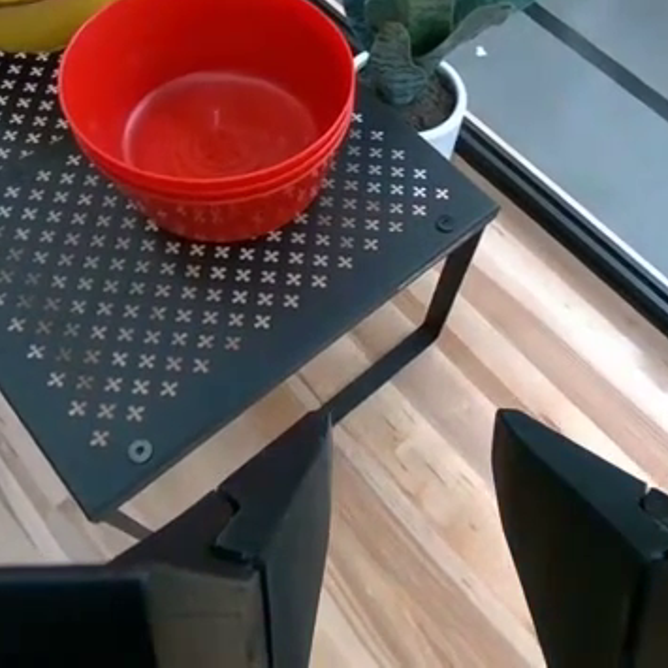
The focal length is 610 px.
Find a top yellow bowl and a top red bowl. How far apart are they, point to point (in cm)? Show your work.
Top yellow bowl: at (25, 25), depth ~ 27.6 cm
Top red bowl: at (206, 81), depth ~ 29.6 cm
Gap in the image plane ~ 8.0 cm
Depth gap = 29.6 - 27.6 = 2.0 cm
Total distance = sqrt(gap in the image plane**2 + depth gap**2) = sqrt(8.0**2 + 2.0**2) = 8.2 cm
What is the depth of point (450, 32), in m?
0.359
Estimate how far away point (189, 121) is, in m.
0.287
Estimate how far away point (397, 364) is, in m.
0.428
